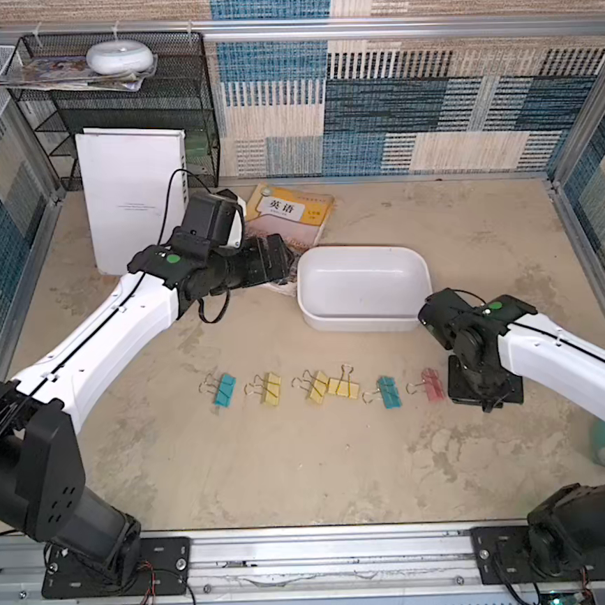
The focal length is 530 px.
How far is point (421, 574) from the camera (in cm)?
74.1
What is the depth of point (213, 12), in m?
0.948
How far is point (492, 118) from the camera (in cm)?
115.7
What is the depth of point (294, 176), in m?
1.260
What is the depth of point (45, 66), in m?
0.938
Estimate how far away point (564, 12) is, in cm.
96.2
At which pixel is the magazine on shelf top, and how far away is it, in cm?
(73, 72), 92.0 cm
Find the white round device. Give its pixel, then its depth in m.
(116, 57), 0.876 m
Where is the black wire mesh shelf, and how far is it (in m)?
(176, 96), 1.100 m
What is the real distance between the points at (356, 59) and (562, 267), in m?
0.594
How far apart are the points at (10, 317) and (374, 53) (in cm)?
89.5
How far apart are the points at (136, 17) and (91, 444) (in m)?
0.736
